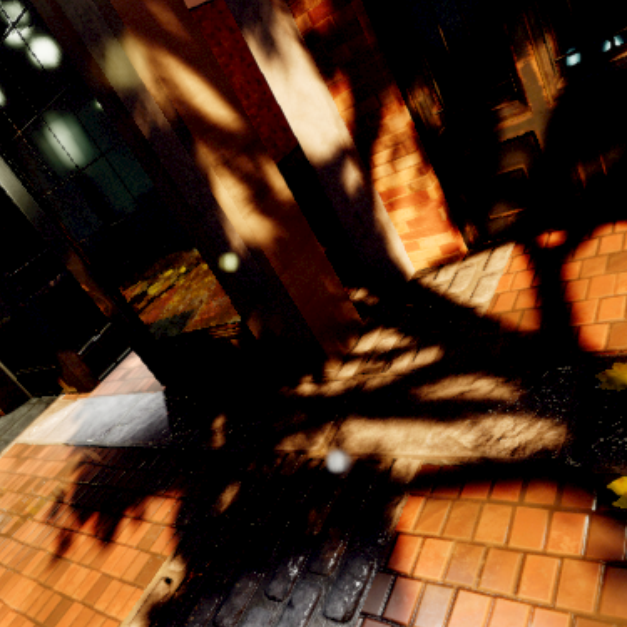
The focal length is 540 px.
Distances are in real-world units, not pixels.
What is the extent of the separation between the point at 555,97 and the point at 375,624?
9.83ft

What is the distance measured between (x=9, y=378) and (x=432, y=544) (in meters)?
6.42

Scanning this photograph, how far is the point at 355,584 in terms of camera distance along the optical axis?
2.12m

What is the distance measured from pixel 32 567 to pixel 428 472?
2.80 meters

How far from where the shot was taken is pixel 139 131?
3.16 meters

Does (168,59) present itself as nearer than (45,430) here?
Yes

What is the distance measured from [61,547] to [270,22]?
3.69 m

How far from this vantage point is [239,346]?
13.3 ft

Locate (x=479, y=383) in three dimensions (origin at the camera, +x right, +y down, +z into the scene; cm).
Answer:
(84, 37, 279)

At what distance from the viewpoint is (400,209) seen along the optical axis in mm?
3999

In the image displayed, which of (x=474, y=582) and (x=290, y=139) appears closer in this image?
(x=474, y=582)

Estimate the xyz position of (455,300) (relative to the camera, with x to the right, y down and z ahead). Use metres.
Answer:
(0.91, -0.08, 3.59)

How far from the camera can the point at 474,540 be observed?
207 cm

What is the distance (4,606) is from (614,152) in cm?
471

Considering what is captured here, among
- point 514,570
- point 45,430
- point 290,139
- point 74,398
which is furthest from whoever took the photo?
point 290,139

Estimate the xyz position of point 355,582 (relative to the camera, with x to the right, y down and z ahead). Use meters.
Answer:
(0.16, 1.10, 2.12)

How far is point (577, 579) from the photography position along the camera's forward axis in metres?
1.78

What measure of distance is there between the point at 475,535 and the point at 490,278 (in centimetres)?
194

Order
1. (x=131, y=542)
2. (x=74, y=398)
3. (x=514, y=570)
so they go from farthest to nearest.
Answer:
(x=74, y=398) → (x=131, y=542) → (x=514, y=570)

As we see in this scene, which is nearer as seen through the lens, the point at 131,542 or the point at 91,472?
the point at 131,542

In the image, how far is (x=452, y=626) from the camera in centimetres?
182

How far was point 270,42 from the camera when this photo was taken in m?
3.50

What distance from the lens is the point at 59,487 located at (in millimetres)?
4244
